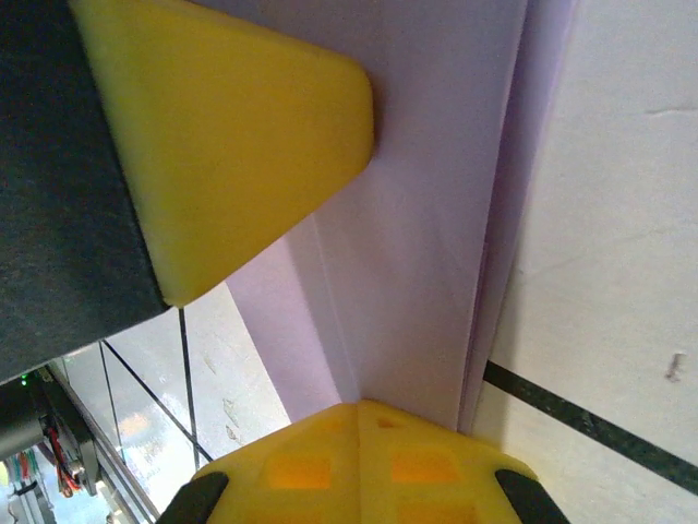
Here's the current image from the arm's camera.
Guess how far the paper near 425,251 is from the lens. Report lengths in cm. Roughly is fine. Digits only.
7

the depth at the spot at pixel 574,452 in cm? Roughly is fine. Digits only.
6

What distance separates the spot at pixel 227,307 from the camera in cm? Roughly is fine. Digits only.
12

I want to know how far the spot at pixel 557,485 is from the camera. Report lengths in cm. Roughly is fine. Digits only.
7

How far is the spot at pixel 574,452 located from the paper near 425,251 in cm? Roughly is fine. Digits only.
4

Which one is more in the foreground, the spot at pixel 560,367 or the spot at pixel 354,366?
spot at pixel 560,367

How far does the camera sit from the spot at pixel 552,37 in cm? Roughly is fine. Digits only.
5

